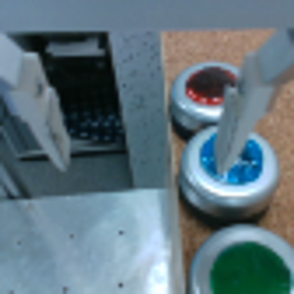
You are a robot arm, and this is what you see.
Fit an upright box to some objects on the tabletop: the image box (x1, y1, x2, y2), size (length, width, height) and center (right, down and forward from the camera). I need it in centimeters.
- silver tin with blue contents: [178, 126, 280, 220]; [6.6, 5.8, 4.3]; [5.7, 2.3, 26.4] cm

